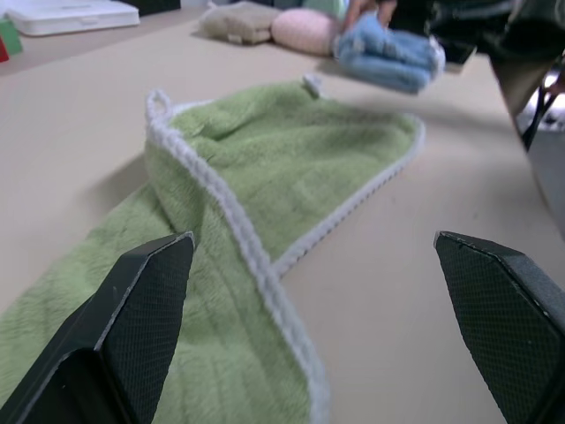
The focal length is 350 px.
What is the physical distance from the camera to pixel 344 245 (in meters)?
0.22

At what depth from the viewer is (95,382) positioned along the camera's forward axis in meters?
0.06

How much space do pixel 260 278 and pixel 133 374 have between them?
0.362 feet

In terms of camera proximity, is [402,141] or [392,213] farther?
[402,141]

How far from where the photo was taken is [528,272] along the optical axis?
69 millimetres

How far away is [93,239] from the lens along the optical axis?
195mm

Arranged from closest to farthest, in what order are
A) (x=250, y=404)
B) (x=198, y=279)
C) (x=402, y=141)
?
(x=250, y=404)
(x=198, y=279)
(x=402, y=141)

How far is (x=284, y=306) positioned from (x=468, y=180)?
20.6cm

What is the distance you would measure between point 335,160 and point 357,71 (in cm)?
24.7

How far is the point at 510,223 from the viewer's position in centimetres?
24.7

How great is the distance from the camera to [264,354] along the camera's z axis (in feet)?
0.50

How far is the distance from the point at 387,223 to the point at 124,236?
6.47 inches

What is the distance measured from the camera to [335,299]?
18.1 centimetres

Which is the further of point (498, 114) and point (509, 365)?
point (498, 114)

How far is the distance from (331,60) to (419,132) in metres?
0.25

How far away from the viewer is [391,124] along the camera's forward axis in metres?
0.35

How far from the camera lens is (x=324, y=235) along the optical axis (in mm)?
220

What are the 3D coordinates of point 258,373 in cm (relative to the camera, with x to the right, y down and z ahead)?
(-1.0, 6.7, 14.6)

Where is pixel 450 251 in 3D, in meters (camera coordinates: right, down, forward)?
(0.045, 0.010, 0.092)

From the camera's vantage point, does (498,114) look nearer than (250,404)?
No

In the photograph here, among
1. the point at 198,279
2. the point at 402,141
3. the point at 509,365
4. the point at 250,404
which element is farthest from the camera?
the point at 402,141

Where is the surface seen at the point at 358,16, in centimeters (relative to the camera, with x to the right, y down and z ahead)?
(10.6, -27.2, 47.3)
